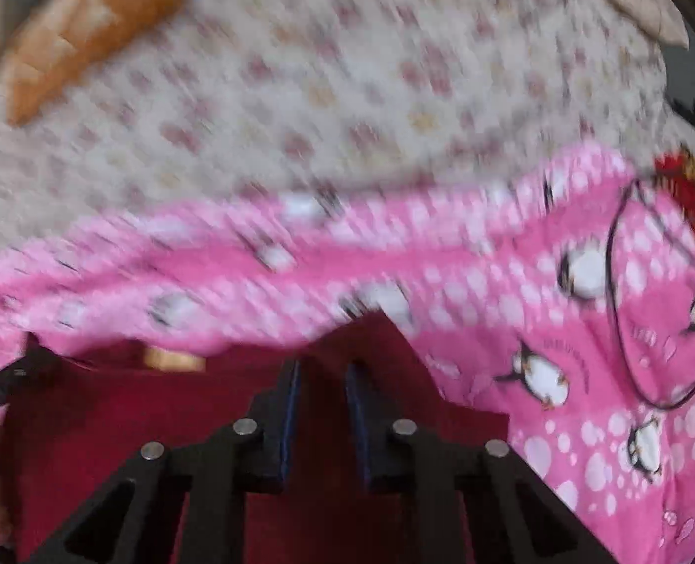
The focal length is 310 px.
At what distance from the camera does the point at (208, 68) appear in centimeters? Roughly is fine. about 24 centimetres
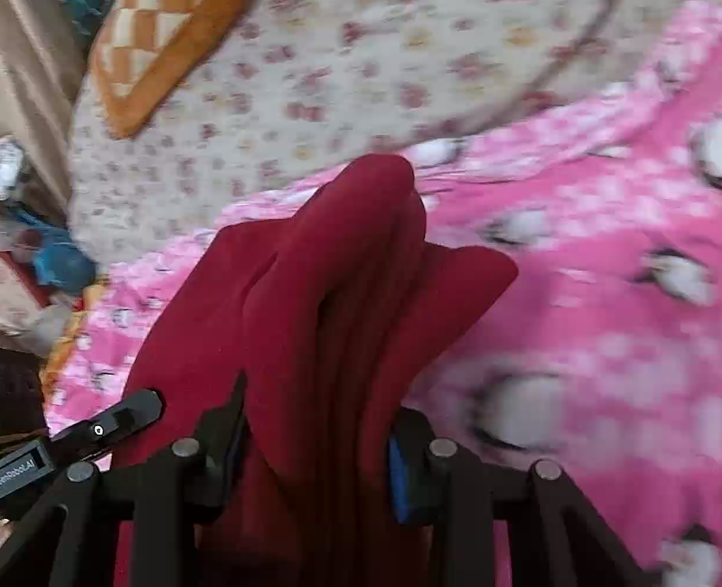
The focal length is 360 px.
At what distance from the camera does the point at (474, 376) appear in centimeters? Roughly is fine. about 17 centimetres
